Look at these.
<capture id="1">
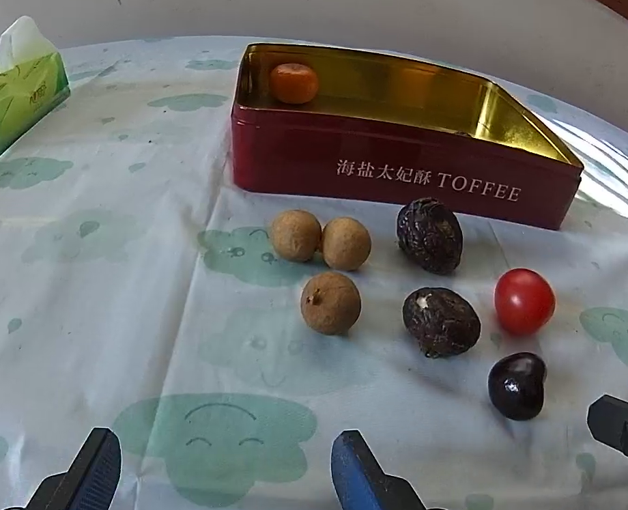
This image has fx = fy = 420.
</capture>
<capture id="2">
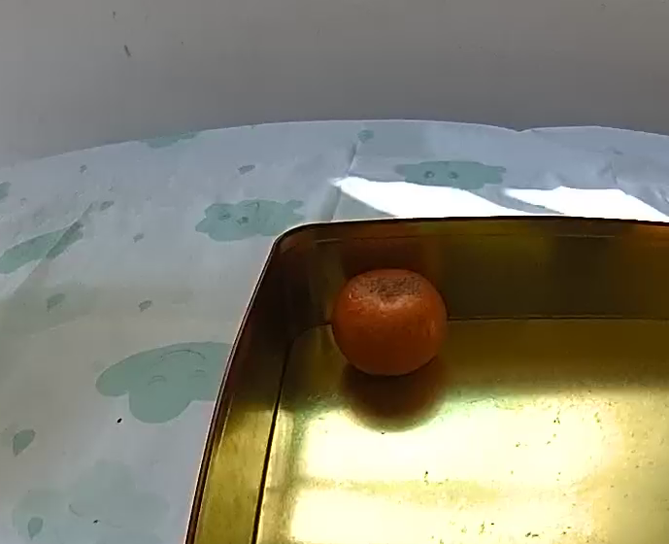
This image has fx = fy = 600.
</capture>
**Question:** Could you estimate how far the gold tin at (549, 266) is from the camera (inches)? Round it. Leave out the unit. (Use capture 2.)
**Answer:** 9

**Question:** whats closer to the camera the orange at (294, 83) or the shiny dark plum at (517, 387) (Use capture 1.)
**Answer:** shiny dark plum

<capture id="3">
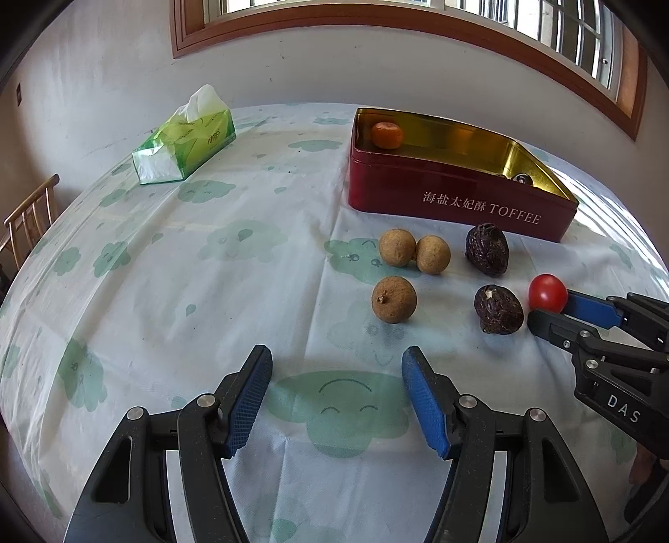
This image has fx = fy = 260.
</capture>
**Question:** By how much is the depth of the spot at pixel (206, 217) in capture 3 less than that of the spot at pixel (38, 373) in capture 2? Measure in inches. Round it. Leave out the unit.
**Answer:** 2

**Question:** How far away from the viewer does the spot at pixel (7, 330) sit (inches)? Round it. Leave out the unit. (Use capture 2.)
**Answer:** 11

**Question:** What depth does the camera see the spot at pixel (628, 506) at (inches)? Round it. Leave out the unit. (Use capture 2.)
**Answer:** 6

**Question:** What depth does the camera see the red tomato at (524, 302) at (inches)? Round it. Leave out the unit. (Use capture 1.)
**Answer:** 7

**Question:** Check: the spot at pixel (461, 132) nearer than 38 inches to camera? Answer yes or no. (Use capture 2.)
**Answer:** Yes.

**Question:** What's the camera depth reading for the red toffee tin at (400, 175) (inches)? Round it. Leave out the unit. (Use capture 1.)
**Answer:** 9

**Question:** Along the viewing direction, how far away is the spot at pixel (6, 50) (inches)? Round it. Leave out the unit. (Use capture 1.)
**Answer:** 10

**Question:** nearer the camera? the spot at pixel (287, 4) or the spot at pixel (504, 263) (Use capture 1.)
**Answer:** spot at pixel (504, 263)

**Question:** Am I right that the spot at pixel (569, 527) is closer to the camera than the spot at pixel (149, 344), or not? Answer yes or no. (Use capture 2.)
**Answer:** Yes.

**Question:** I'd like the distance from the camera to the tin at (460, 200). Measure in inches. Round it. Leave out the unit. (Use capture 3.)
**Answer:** 7

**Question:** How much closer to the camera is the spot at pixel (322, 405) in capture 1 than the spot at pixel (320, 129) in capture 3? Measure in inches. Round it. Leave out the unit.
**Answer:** 8

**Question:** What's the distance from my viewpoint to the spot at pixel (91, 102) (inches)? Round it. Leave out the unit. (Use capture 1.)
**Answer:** 14

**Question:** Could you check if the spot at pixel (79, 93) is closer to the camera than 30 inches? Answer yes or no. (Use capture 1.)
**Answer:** Yes.

